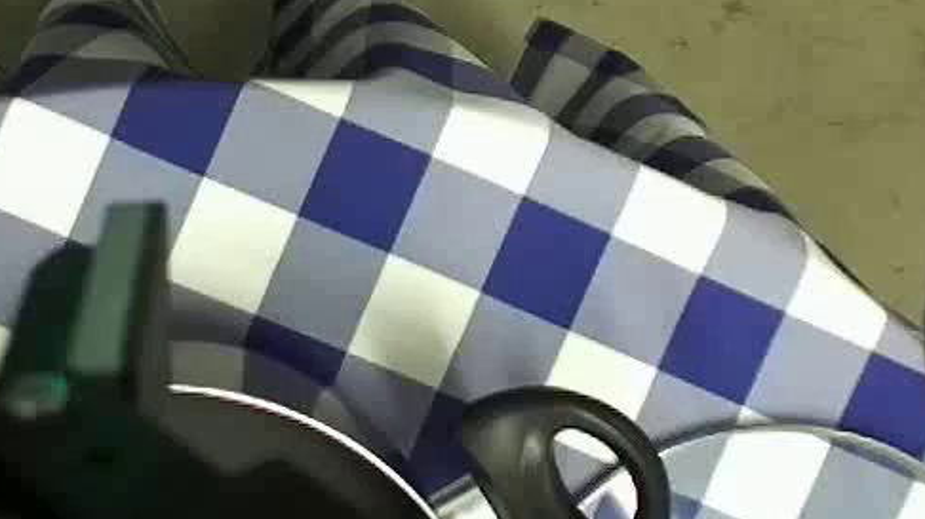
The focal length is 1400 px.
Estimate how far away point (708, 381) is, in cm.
58.5
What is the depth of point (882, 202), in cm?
143.7
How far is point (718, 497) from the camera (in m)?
0.582
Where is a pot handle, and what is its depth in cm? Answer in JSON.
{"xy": [512, 422], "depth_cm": 53.2}
